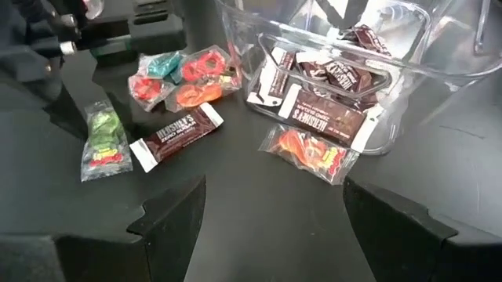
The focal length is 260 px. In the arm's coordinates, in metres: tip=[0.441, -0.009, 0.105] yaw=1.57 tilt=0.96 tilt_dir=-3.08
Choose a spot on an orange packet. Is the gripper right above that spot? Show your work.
Orange packet: at (310, 151)
Going straight down, the gripper lands at: (280, 240)
Offset right in the image ≈ 0.029 m
Offset up in the image ≈ 0.066 m
Image right, in the arm's axes = (cos(yaw), sin(yaw)) = (cos(1.57), sin(1.57)) = (0.001, 1.000)
Image up, in the arm's axes = (-sin(yaw), cos(yaw)) = (-1.000, 0.001)
Move = offset right · image right + offset up · image up = 0.029 · (0.001, 1.000) + 0.066 · (-1.000, 0.001) = (-0.066, 0.029) m
New position = tip + move = (0.441, -0.009) + (-0.066, 0.029) = (0.375, 0.020) m
Length of the move = √((-0.066)² + 0.029²) = 0.072 m
Lined up (within 0.02 m)? 0.072 ≥ 0.02, so no
